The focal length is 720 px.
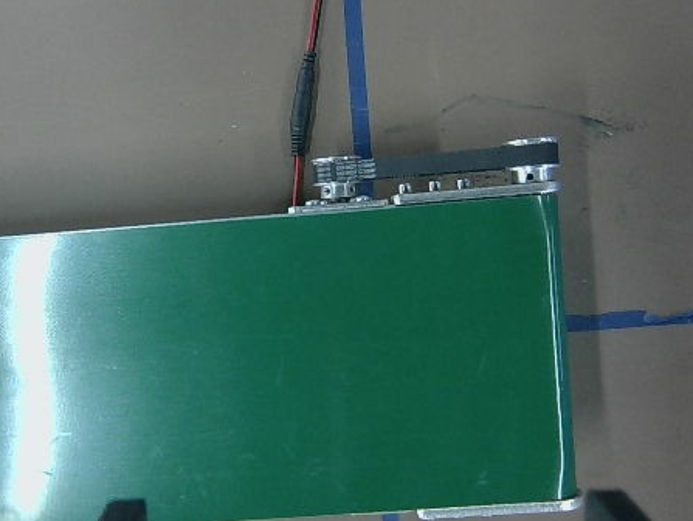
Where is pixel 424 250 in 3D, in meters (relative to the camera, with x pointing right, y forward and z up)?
(0.038, 0.356, 0.005)

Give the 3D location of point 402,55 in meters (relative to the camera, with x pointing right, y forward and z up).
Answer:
(0.032, 0.410, 0.118)

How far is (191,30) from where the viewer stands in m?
0.41

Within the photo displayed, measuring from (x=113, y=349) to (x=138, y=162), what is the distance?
0.380 ft

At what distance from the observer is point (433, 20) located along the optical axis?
1.340ft

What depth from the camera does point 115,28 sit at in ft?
1.34

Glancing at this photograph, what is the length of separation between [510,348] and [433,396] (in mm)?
45

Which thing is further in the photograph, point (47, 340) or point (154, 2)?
point (154, 2)

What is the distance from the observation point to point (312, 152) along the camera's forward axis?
41.3 cm

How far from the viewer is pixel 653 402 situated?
1.399 ft

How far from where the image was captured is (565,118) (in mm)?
413

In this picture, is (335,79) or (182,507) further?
(335,79)

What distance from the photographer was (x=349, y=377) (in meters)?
0.36

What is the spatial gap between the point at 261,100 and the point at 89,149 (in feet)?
0.35

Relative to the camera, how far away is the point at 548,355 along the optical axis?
0.36 metres

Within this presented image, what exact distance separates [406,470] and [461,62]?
8.90 inches

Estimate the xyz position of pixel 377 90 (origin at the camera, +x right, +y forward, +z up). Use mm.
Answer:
(18, 411, 98)

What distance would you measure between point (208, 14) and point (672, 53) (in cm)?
26.5

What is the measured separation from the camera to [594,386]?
42.5 cm

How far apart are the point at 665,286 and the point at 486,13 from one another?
0.19 metres
